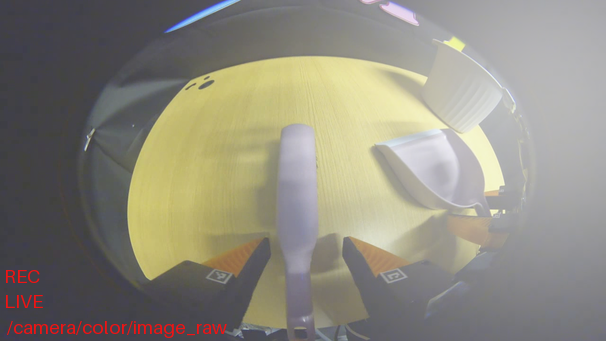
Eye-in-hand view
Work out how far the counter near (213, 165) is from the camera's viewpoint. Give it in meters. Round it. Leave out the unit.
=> 0.19
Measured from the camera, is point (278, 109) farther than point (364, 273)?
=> Yes.
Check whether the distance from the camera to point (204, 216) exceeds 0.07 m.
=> Yes.
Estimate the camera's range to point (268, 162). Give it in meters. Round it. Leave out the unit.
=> 0.18
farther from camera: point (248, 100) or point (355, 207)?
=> point (248, 100)
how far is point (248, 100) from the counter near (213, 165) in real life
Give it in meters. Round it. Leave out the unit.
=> 0.16
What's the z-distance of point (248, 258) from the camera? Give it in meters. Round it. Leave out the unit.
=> 0.09
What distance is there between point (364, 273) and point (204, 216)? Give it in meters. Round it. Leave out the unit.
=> 0.19
